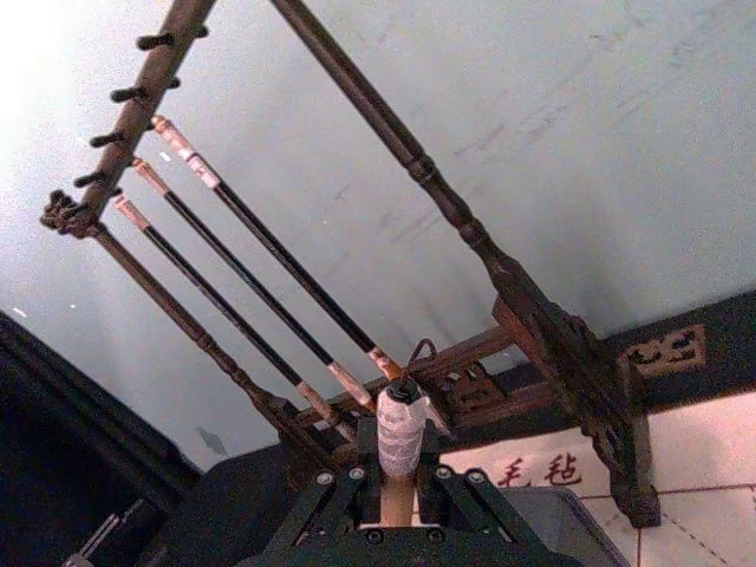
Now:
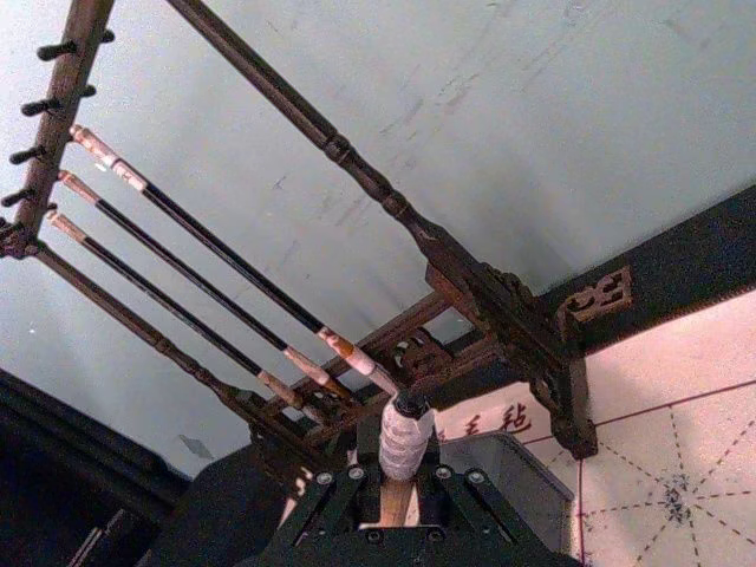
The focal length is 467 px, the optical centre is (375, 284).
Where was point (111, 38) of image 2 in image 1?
[205, 34]
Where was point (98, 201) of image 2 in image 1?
[167, 192]
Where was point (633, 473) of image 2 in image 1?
[705, 556]
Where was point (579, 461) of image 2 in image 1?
[637, 530]
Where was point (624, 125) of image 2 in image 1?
[719, 176]
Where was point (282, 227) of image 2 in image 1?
[337, 237]
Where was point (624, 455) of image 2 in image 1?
[693, 533]
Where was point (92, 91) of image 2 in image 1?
[177, 83]
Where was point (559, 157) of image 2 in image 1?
[640, 201]
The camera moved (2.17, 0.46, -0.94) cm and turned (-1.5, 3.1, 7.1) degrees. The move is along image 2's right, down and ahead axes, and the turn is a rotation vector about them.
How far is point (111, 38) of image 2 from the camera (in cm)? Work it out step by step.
Same point in image 1: (205, 34)
Lens distortion: small
With the camera's turn undone = (205, 34) rotated by (1.5, -3.1, -7.1) degrees = (141, 37)
Shift in x = 141 - 111 = 30 px
Pixels from centre = 141 - 375 = -234 px
Depth = (focal length * move right - pixels from centre * move ahead) / shift = (467 * 2.17 - (-234) * (-0.94)) / 30 = (1013.39 - 219.96) / 30 = 793.43 / 30 = 26.4 cm
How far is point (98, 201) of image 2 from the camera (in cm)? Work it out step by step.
Same point in image 1: (167, 192)
Lens distortion: small
With the camera's turn undone = (167, 192) rotated by (1.5, -3.1, -7.1) degrees = (124, 206)
Shift in x = 124 - 98 = 26 px
Pixels from centre = 124 - 375 = -251 px
Depth = (focal length * move right - pixels from centre * move ahead) / shift = (467 * 2.17 - (-251) * (-0.94)) / 26 = (1013.39 - 235.94) / 26 = 777.45 / 26 = 29.9 cm
